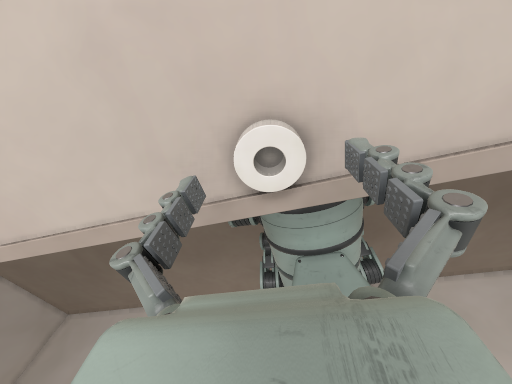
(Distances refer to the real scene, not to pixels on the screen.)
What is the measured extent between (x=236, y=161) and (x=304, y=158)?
0.06 m

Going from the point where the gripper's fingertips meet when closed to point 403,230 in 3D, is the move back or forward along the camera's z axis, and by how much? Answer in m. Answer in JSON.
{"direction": "back", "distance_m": 0.065}

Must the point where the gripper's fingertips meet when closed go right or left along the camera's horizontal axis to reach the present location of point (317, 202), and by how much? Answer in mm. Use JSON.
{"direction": "right", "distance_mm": 57}

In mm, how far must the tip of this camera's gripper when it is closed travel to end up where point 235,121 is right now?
54

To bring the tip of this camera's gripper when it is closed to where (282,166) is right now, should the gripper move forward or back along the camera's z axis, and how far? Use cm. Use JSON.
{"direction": "forward", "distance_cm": 2.3}

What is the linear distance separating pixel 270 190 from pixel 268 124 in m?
0.06

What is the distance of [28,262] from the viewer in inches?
62.81

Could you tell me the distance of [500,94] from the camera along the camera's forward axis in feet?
0.47

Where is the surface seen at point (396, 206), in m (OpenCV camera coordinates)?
(0.063, 0.007, 0.084)

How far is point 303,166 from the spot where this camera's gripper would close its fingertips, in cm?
3.6

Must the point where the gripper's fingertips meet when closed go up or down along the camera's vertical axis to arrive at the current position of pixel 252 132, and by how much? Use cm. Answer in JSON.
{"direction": "up", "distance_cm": 3.1}

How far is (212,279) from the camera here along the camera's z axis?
163.2cm

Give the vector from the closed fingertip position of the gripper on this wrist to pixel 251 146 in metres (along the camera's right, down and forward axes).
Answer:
(-0.013, -0.021, 0.007)

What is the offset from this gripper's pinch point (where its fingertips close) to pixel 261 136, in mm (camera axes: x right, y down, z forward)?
(-5, -28, 2)

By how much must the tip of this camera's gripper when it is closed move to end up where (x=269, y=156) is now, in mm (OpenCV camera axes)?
(4, -18, 31)

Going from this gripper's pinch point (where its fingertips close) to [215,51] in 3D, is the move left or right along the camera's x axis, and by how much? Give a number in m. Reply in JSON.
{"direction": "left", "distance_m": 0.039}

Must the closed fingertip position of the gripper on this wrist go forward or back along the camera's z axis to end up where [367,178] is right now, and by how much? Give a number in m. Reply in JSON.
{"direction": "back", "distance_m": 0.042}

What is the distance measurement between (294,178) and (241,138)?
0.06 metres

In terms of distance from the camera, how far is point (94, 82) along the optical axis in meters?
0.15

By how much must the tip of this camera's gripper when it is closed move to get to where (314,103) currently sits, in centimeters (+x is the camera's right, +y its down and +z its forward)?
(3.8, -5.6, 0.3)
